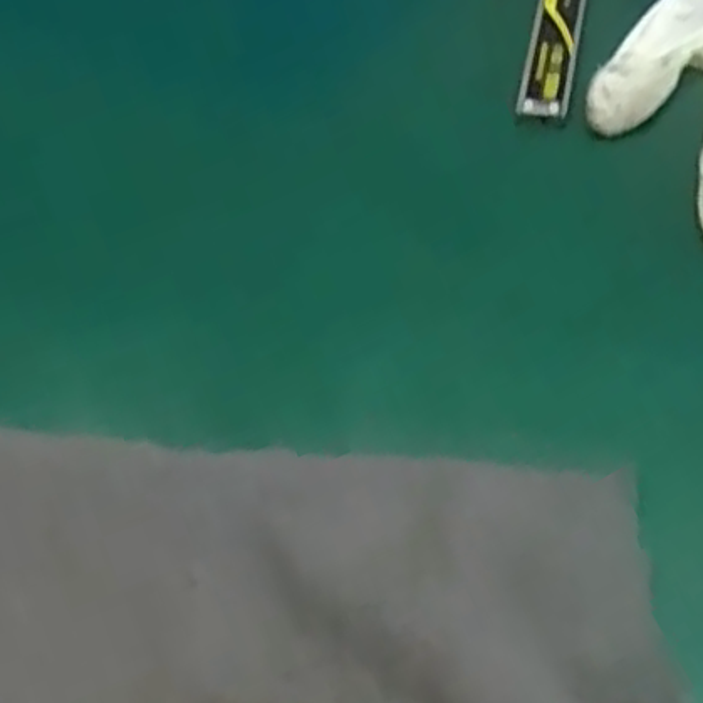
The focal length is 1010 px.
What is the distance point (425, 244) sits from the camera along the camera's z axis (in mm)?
576

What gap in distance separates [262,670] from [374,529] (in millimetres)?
39

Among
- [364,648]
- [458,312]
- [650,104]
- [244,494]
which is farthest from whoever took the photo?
[458,312]

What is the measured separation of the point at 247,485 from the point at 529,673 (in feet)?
0.255

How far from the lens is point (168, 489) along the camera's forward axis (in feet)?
0.791

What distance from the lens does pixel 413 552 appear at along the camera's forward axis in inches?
8.75

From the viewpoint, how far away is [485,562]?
8.66 inches

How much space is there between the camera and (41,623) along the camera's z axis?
23.1cm

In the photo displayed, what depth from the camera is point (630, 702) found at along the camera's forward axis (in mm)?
209

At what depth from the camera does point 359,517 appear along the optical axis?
9.03 inches

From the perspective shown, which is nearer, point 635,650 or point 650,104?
point 635,650

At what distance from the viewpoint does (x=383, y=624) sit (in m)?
0.214

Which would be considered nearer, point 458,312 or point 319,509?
point 319,509

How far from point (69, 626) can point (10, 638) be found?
13mm

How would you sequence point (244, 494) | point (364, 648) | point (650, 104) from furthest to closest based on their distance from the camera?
1. point (650, 104)
2. point (244, 494)
3. point (364, 648)

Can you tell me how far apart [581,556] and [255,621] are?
7.5cm

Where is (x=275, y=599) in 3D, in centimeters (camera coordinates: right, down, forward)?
(-1.7, 5.6, 22.5)

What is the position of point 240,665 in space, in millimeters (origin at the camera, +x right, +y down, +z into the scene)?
(-24, 69, 221)

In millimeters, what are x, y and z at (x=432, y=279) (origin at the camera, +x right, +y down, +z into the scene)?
(46, -41, 580)

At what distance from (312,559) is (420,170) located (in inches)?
14.44

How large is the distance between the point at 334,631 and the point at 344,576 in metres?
0.012

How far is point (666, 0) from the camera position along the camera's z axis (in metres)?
0.340
